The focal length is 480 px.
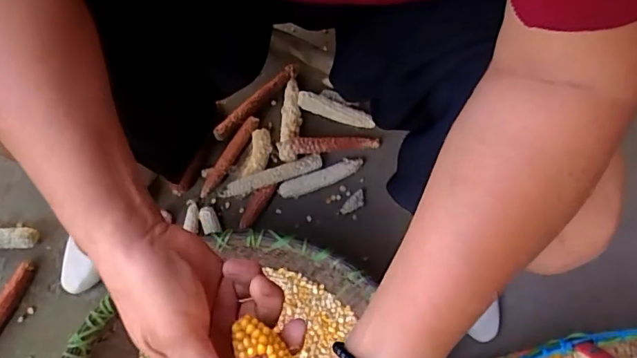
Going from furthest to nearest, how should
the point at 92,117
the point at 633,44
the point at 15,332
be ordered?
the point at 15,332 > the point at 92,117 > the point at 633,44

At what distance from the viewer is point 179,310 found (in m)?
0.26

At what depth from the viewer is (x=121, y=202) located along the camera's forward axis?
0.28m

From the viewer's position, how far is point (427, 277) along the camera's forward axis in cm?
27.6

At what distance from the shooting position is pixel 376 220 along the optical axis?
0.81 m

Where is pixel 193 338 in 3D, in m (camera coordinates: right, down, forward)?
(-0.068, 0.086, 0.262)

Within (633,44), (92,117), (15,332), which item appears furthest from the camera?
(15,332)

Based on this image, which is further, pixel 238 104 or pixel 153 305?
pixel 238 104

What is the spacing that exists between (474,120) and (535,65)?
0.156ft

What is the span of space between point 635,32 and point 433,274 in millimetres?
163

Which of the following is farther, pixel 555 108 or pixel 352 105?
pixel 352 105

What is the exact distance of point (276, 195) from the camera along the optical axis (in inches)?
32.16

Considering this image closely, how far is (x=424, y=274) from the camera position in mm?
277

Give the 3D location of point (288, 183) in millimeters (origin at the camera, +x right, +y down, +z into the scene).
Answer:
(-49, 7, 798)

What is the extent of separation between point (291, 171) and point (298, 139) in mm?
53

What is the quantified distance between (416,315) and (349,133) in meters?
0.58

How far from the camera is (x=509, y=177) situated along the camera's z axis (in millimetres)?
273

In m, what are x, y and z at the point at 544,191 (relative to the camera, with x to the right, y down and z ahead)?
(0.125, 0.007, 0.268)

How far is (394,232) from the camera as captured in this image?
797 millimetres

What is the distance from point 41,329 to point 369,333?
2.278 feet

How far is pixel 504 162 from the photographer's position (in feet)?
0.90

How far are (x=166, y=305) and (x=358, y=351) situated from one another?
10.9cm

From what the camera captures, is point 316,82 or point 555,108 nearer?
point 555,108
